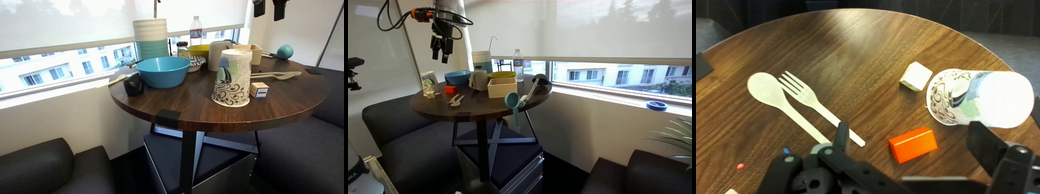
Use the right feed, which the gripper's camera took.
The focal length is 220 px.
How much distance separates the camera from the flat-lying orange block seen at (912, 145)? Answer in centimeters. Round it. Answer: Around 31 cm.
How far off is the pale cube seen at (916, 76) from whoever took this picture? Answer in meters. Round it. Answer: Around 0.30 m.
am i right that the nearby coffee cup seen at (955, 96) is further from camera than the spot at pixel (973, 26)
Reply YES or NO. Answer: NO.
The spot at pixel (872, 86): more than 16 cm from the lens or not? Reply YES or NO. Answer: YES.
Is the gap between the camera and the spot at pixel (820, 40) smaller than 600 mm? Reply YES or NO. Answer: YES.
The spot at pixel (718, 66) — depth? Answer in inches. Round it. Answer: Around 12 in.
